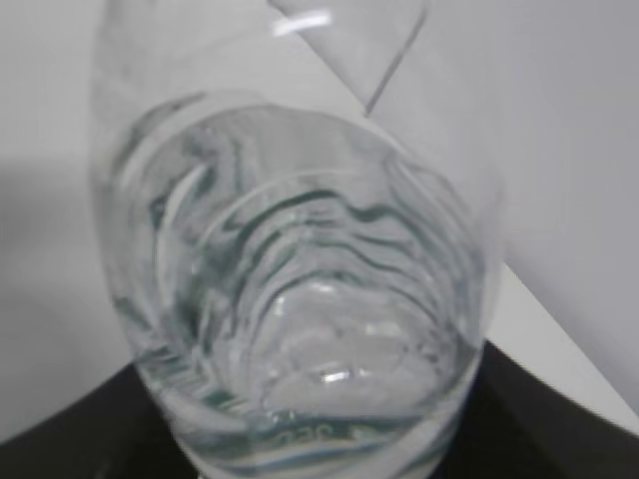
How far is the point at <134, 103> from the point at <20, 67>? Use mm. about 71 millimetres
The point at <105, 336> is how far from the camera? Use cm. about 21.5 centimetres
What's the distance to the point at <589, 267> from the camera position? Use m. about 0.356 metres
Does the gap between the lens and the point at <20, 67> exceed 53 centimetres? no
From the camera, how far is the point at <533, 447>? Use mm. about 62 millimetres
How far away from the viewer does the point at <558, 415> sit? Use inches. about 2.8 inches
